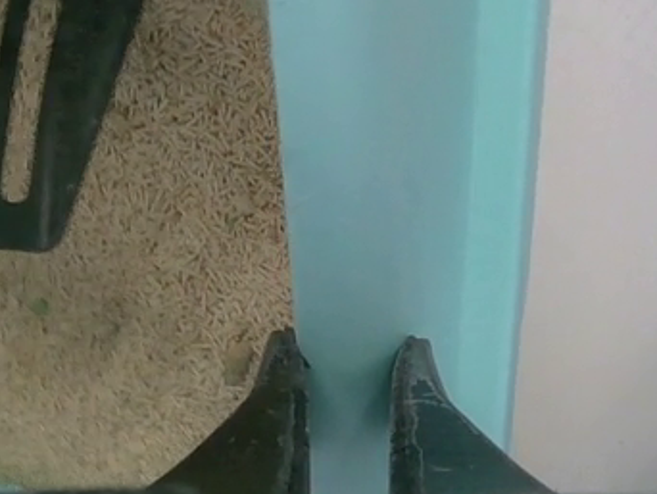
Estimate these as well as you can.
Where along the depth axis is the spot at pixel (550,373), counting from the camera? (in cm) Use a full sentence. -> The spot at pixel (550,373) sits 25.9 cm from the camera.
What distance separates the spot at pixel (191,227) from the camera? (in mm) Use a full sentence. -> The camera sees the spot at pixel (191,227) at a depth of 290 mm.
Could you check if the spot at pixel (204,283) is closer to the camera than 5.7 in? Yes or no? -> No.
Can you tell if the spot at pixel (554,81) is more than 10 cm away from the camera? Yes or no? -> Yes.
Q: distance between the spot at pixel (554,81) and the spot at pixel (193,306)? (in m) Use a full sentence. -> In the real scene, the spot at pixel (554,81) and the spot at pixel (193,306) are separated by 0.159 m, point to point.
